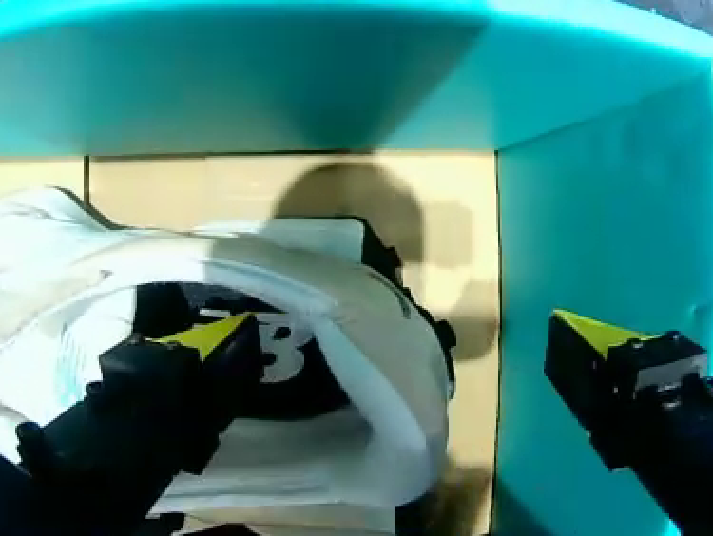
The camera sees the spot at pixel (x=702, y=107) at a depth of 6.5 cm.
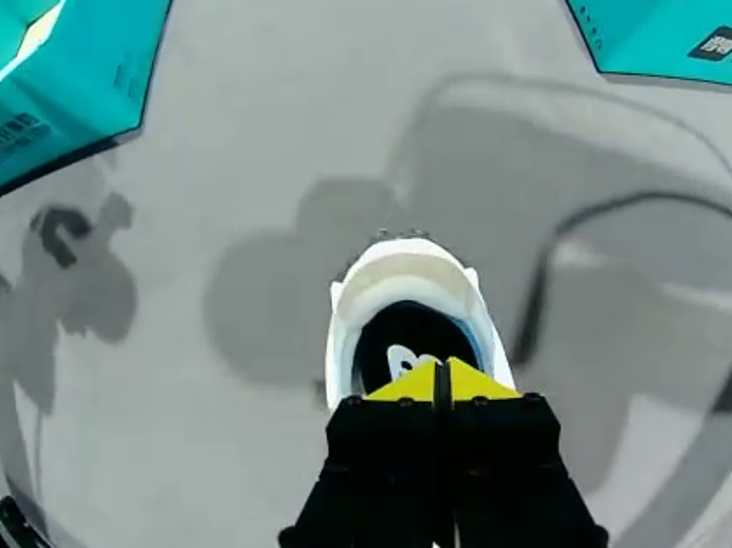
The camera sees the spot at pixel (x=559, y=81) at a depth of 24.0 cm.
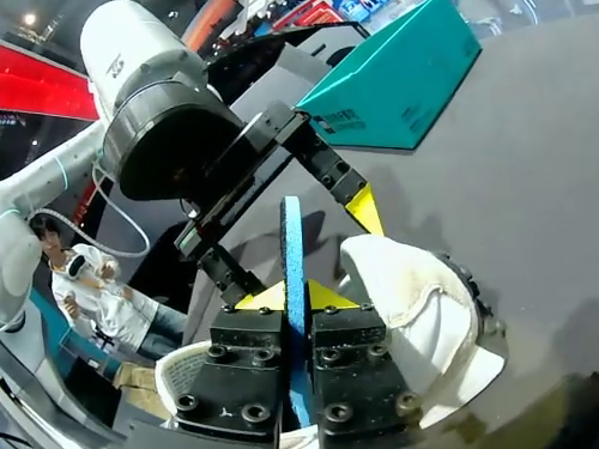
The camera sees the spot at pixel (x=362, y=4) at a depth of 482.3 cm.
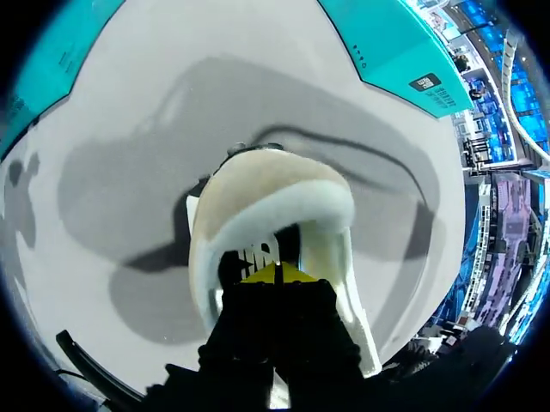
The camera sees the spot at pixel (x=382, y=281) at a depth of 21.6 cm.
